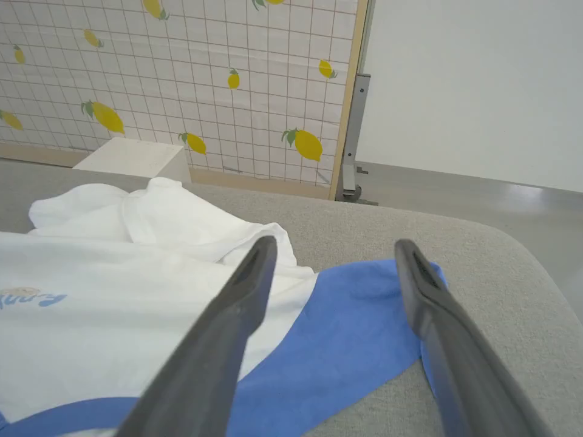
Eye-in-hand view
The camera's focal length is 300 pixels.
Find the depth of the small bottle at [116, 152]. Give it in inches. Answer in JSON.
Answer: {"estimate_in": null}
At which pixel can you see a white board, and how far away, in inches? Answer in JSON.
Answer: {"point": [531, 91], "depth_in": 32.2}
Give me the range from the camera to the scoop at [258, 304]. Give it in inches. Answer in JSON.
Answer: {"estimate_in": null}
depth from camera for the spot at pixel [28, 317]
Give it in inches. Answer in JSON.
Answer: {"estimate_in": 9.9}
